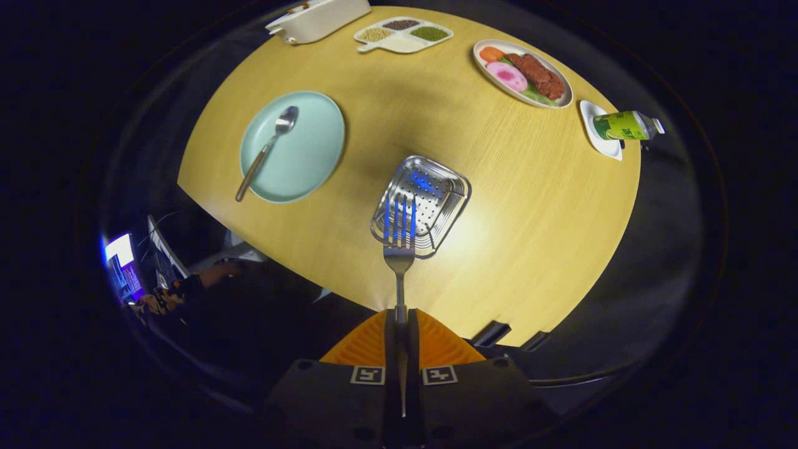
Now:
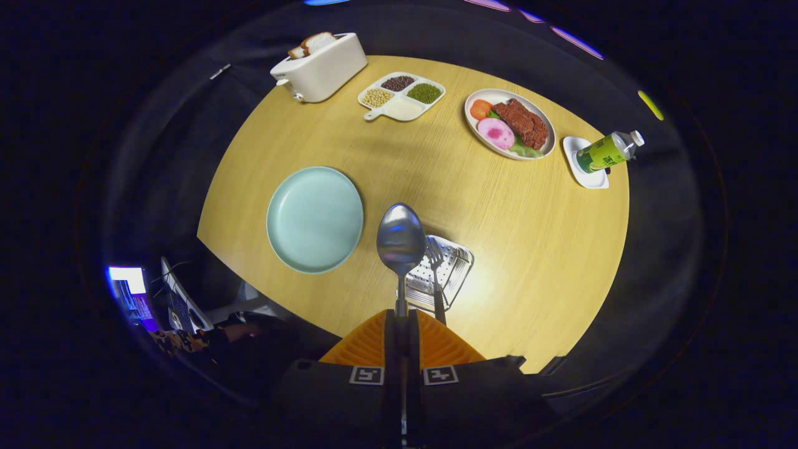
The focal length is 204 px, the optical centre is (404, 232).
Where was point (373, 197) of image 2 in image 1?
[358, 121]
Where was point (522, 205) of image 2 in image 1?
[530, 149]
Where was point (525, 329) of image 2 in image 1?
[516, 290]
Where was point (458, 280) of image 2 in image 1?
[449, 219]
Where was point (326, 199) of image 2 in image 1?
[306, 125]
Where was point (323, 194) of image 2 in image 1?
[304, 120]
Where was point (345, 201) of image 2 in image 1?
[327, 123]
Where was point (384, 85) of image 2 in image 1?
[385, 25]
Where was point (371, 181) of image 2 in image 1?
[359, 105]
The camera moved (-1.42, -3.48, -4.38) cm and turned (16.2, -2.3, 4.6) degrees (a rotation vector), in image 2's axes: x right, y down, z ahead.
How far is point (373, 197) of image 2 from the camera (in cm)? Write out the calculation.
Match in image 1: (358, 121)
Lens distortion: too large to triangulate
Depth by eye ≈ 35.0 cm
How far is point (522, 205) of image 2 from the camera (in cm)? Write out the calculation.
Match in image 1: (530, 149)
Lens distortion: too large to triangulate
Depth by eye ≈ 32.3 cm
